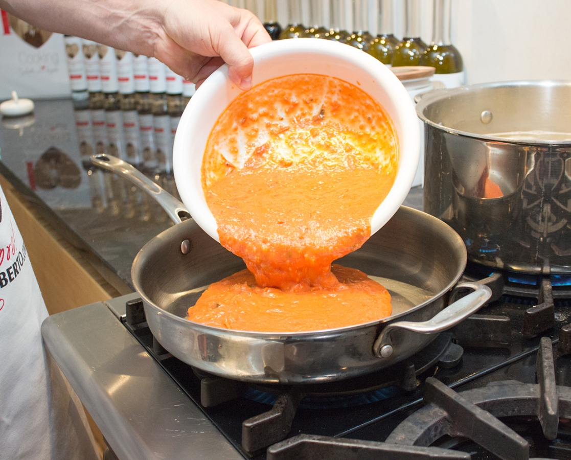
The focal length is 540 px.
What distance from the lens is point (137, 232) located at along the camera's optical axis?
41.6 inches

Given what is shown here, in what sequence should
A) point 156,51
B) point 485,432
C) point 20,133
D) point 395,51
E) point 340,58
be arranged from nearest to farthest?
1. point 485,432
2. point 340,58
3. point 156,51
4. point 395,51
5. point 20,133

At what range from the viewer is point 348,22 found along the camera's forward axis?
5.00 feet

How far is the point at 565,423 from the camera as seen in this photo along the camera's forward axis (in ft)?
1.67

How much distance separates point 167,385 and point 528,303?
1.57 feet

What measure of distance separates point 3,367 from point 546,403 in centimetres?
68

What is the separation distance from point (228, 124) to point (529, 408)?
0.52 metres

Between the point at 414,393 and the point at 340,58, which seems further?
the point at 340,58

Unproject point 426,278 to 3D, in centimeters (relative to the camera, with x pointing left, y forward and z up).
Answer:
(-21, 80, -7)

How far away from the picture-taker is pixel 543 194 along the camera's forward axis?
66 centimetres

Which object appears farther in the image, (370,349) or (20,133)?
(20,133)

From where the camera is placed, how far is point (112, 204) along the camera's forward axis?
122cm

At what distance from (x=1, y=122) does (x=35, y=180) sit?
0.91 metres

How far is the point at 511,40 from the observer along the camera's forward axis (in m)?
1.10

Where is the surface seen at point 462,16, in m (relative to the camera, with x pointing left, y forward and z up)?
(-0.40, 1.21, 0.48)

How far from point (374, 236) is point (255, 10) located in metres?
1.34

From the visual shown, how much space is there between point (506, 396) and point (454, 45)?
0.96 meters

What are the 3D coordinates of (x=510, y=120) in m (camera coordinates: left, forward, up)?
(-0.37, 0.89, 0.18)

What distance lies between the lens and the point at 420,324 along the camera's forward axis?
0.49 m

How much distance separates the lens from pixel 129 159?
152 centimetres

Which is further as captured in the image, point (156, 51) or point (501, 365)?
point (156, 51)

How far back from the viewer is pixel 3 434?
758 mm

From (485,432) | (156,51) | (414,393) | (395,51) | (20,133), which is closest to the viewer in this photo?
(485,432)
